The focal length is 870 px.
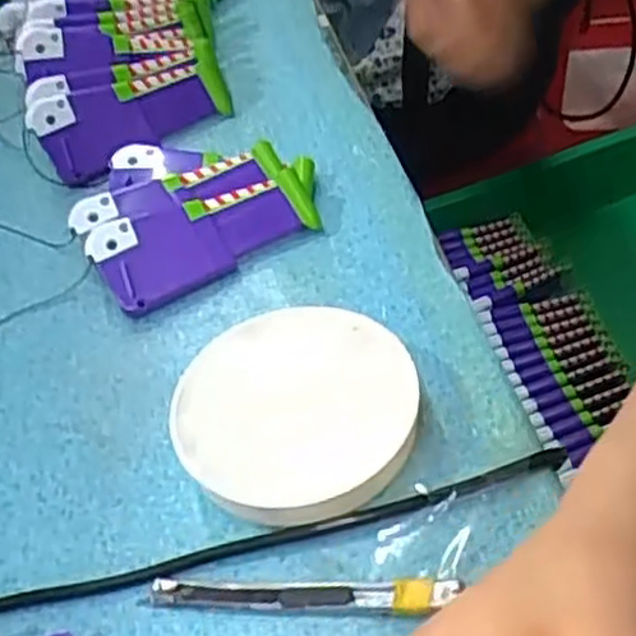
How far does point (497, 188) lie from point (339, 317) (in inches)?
18.36

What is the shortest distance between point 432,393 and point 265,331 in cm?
8.4

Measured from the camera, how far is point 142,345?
18.12 inches

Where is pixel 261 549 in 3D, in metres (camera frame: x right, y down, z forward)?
(-0.023, 0.096, 0.370)

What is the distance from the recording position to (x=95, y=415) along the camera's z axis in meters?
0.438

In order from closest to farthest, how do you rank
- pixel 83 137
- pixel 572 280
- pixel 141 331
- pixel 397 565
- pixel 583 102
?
1. pixel 397 565
2. pixel 141 331
3. pixel 83 137
4. pixel 572 280
5. pixel 583 102

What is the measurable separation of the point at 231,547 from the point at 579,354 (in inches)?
17.75

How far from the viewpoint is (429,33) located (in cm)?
57.6

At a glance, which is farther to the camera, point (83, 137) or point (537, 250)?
point (537, 250)

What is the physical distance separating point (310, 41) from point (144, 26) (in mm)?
115

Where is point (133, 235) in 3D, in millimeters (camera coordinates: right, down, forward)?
(-97, -44, 475)

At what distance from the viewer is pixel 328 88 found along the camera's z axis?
58.6cm

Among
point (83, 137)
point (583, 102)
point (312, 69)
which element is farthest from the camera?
point (583, 102)

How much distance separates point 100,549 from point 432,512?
0.144 m

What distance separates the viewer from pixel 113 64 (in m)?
0.565

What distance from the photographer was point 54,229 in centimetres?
52.3

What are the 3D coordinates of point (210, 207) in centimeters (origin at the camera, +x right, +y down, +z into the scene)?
(-5.8, -6.1, 48.4)

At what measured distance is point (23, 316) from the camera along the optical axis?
48.9cm

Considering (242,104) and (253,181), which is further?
(242,104)

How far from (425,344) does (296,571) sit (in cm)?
12.8

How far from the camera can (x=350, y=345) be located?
0.415 m

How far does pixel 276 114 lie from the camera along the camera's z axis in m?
0.581
